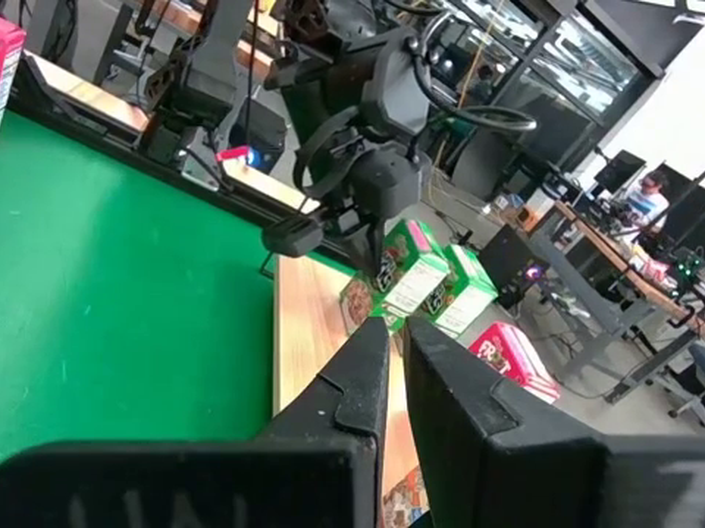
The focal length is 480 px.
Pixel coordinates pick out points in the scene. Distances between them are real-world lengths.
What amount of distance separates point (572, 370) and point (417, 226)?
309.2 centimetres

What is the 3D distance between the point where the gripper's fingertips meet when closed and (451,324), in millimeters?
416

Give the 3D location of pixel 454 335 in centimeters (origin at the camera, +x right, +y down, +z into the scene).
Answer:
(11.1, 7.7, 52.1)

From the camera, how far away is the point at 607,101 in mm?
4731

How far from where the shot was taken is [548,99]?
185.67 inches

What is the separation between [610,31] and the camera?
4.45 m

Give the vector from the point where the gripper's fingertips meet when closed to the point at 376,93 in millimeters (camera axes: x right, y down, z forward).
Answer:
(5, -139, 231)

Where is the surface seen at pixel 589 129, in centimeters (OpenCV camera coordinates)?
(239.9, -135.9, 478.8)

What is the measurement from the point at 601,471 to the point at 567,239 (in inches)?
157.13

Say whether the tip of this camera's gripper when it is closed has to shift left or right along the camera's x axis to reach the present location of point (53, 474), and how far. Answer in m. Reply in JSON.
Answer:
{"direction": "left", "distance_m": 0.034}

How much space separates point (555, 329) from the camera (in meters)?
3.66

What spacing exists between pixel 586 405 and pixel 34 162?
3220 mm

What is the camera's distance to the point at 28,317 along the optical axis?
360 millimetres

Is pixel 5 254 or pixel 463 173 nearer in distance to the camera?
pixel 5 254

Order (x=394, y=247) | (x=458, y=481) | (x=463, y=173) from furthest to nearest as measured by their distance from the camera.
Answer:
(x=463, y=173)
(x=394, y=247)
(x=458, y=481)

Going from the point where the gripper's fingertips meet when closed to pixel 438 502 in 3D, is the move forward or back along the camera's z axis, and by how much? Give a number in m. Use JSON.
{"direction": "back", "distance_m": 0.030}

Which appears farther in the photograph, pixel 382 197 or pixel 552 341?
pixel 552 341

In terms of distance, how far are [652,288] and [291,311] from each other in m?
3.03

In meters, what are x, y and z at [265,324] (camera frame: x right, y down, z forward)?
(-0.093, 0.065, 0.513)

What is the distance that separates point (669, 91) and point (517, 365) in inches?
205.06

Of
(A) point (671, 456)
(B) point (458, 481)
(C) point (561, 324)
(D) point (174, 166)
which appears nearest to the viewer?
(A) point (671, 456)

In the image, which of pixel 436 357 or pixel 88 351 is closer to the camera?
pixel 436 357

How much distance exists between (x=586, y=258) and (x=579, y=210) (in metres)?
0.49

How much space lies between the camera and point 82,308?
395mm

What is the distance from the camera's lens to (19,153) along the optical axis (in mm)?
501

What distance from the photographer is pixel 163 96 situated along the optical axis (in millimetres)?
562

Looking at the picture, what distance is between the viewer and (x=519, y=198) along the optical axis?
5.01 metres
